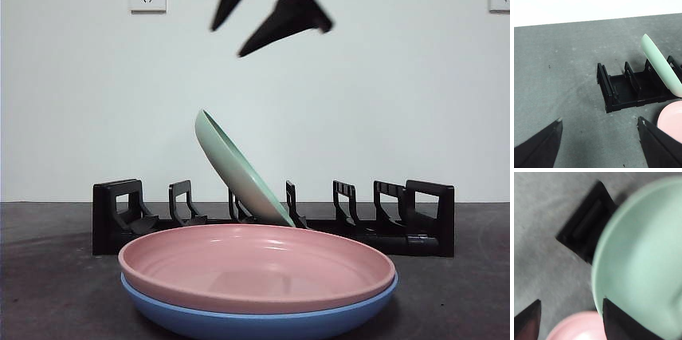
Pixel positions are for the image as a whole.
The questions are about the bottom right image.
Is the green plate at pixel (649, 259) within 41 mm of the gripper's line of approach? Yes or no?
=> No
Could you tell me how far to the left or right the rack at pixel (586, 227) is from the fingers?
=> Right by 26 mm
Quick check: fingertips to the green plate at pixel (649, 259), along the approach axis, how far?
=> 125 mm
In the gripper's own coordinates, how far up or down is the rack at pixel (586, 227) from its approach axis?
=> Up by 3 mm
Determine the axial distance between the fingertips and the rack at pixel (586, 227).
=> 223 mm
